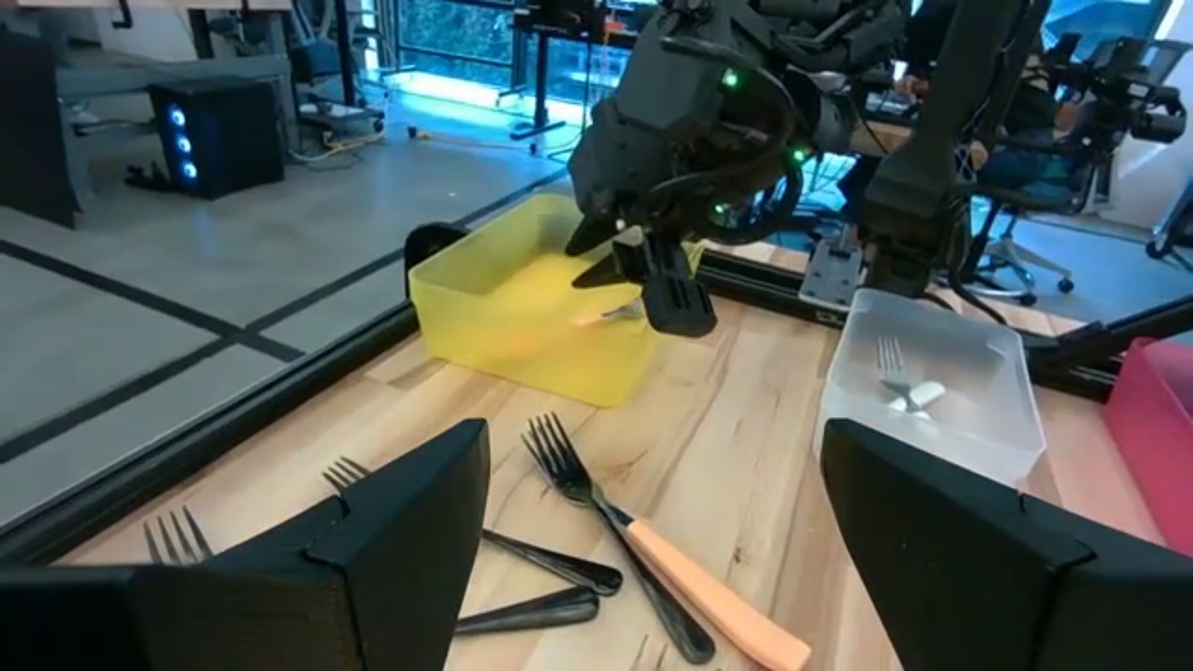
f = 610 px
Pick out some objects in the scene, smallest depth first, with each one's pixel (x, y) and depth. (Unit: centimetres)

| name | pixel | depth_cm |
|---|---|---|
| orange handled utensil | [765, 642] | 28.1 |
| black fork | [179, 545] | 30.2 |
| black fork | [550, 446] | 38.6 |
| clear plastic container | [987, 422] | 44.0 |
| yellow plastic bin | [500, 301] | 56.1 |

